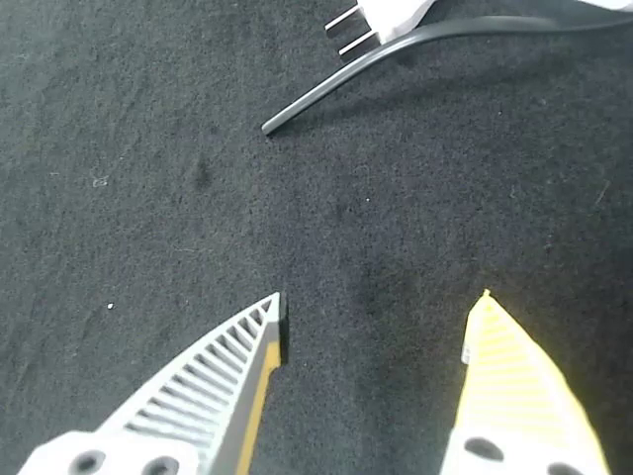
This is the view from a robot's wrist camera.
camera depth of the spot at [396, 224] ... 14.9 centimetres.
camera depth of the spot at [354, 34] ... 16.8 centimetres.
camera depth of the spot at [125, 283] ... 18.0 centimetres.
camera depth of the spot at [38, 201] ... 20.4 centimetres.
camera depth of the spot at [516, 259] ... 13.5 centimetres.
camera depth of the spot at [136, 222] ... 18.3 centimetres.
